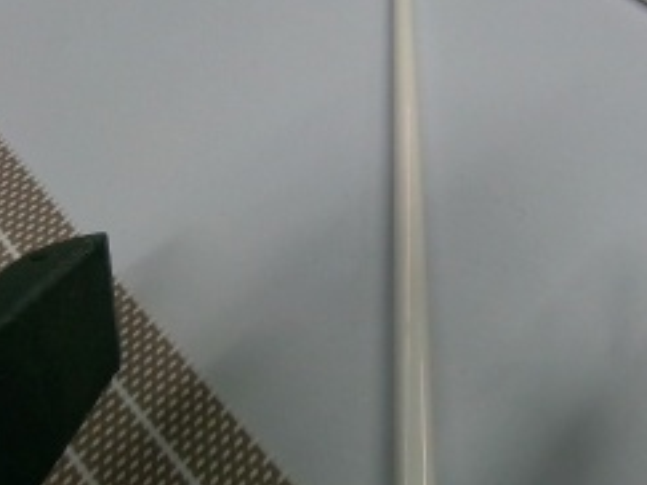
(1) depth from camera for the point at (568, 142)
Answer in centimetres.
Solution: ~13.9 cm
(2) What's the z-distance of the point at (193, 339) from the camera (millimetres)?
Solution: ~116 mm
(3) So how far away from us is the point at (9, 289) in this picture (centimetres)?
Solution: ~7.0 cm
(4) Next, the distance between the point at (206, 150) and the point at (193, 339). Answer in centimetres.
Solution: ~4.6 cm
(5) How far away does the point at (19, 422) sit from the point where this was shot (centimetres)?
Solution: ~6.6 cm
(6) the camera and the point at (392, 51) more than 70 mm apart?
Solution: yes
